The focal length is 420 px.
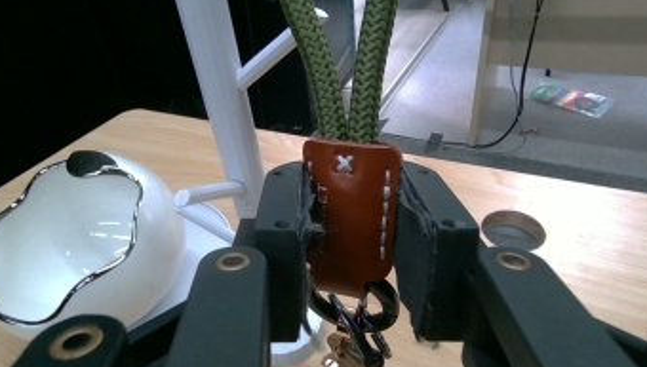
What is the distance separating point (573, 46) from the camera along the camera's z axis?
122.9 cm

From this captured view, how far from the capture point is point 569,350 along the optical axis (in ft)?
0.174

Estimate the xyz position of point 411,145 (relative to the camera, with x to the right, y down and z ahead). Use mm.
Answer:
(353, -153, 1663)

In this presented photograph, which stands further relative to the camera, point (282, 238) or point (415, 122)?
point (415, 122)

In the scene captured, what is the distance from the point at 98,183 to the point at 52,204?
0.039 m

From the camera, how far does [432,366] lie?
10.44 inches

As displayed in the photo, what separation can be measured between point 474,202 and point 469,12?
2.946m

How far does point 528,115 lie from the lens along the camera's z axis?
174.5 centimetres

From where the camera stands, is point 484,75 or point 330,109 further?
point 484,75

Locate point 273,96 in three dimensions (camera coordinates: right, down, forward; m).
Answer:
(-0.198, -0.344, 1.613)

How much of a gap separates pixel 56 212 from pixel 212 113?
21.2 centimetres

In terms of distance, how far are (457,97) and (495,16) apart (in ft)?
2.314

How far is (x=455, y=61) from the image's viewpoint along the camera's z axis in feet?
7.426

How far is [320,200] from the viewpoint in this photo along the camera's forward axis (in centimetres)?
9.2

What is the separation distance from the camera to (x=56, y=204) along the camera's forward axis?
0.315m

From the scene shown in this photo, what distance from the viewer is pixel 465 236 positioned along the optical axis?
0.074 m

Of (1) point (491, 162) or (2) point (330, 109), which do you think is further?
(1) point (491, 162)

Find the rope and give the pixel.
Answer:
(375, 42)
